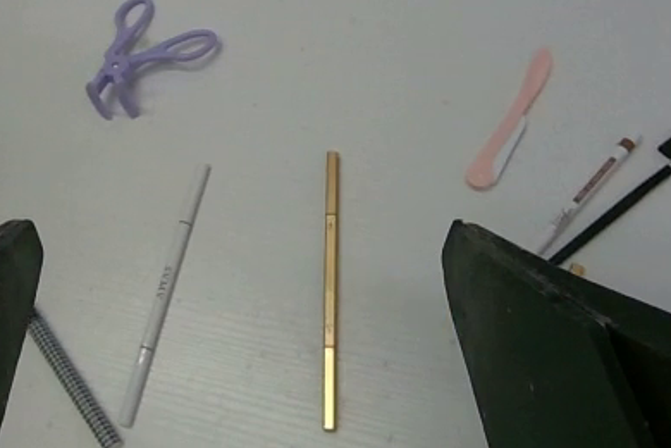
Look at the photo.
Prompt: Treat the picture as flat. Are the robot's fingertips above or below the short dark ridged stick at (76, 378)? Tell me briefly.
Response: The robot's fingertips appear above the short dark ridged stick at (76, 378) in the picture.

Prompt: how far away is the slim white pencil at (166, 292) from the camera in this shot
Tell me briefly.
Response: About 37.6 centimetres.

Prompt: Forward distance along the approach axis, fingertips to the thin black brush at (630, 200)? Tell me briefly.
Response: Around 12.8 centimetres forward.

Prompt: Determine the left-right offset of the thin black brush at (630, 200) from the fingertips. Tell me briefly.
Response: Roughly 20.6 centimetres right for the thin black brush at (630, 200).

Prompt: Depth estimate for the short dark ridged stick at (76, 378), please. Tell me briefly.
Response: Maybe 36.2 centimetres.

